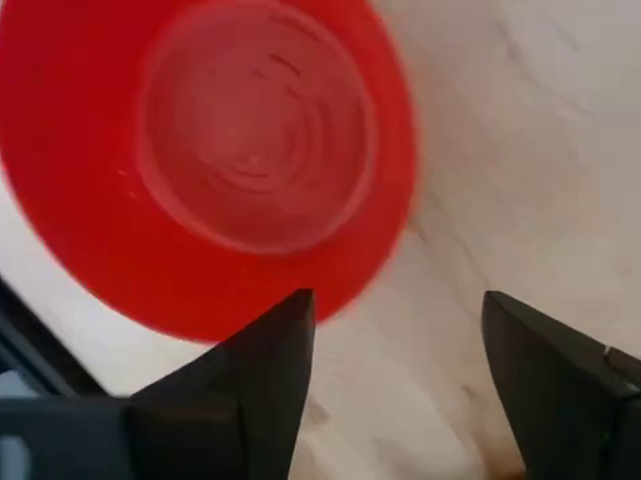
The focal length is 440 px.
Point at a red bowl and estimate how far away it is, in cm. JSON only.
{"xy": [202, 127], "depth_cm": 15.6}
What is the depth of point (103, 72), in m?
0.142
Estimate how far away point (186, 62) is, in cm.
15.0
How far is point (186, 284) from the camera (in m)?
0.154
